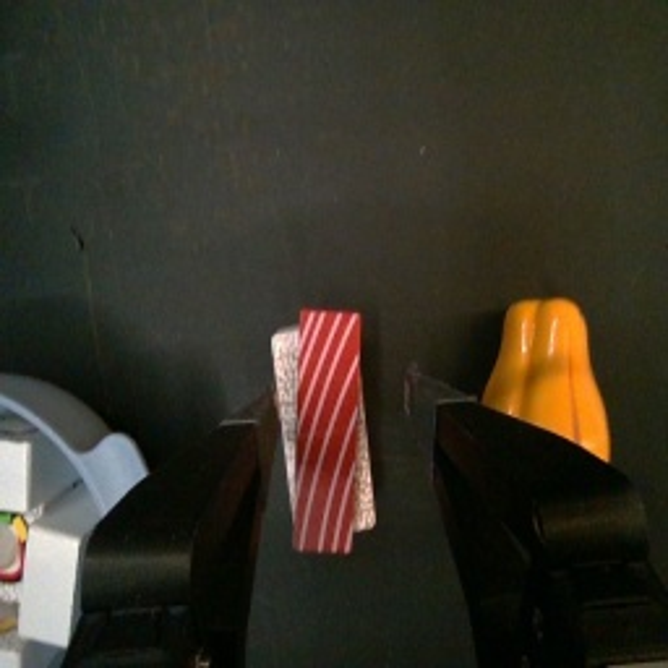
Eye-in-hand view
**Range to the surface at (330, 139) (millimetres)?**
179 millimetres

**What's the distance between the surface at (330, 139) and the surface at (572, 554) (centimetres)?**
15.2 centimetres

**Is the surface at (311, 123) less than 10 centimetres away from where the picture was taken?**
No

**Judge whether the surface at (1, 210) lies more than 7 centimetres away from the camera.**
Yes

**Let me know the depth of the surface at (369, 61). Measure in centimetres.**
17.7 centimetres

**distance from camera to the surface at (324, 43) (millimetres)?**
176 millimetres

